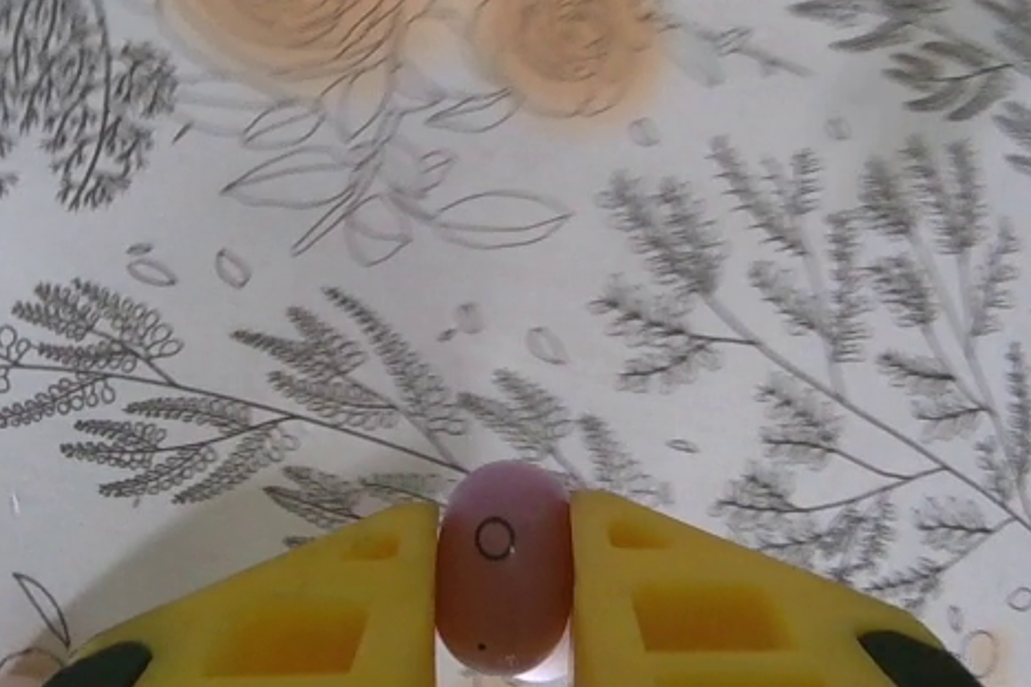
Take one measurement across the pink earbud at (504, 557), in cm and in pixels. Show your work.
True span ≈ 2.1 cm
Endpoints: (504, 462), (504, 677)
Apparent span = 677 - 462 = 215 px
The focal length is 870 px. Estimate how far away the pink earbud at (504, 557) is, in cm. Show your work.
Distance = focal length * true span / apparent span = 870 * 2.1 / 215 = 8.5 cm
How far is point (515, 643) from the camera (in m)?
0.09
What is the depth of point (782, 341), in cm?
14.6
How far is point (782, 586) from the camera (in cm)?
7.0
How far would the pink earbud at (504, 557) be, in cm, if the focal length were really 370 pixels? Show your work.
Distance = focal length * true span / apparent span = 370 * 2.1 / 215 = 3.6 cm
